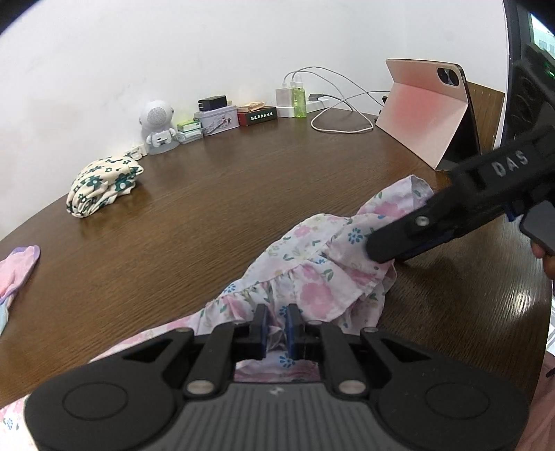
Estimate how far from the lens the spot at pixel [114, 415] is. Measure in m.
~0.040 m
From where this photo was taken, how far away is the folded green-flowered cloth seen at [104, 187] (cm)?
~34.1 cm
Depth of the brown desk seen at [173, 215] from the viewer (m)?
~0.299 m
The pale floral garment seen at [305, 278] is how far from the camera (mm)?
~155 mm
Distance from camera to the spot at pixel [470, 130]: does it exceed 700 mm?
no
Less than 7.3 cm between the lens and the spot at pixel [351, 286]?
no
